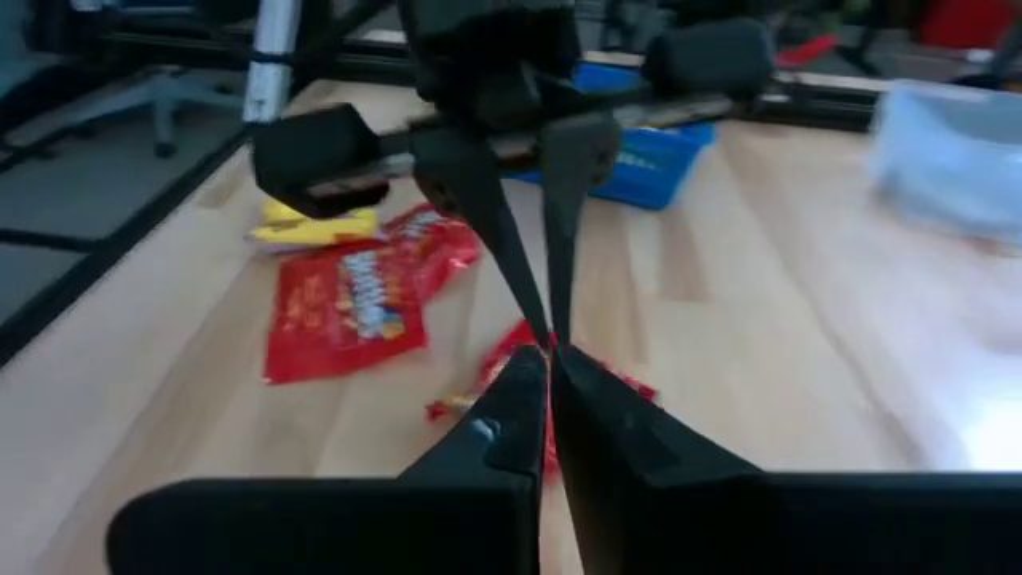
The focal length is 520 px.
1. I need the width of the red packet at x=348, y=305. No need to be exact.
That'd be about 7 cm.
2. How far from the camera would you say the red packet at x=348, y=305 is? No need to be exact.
About 24 cm from the camera.
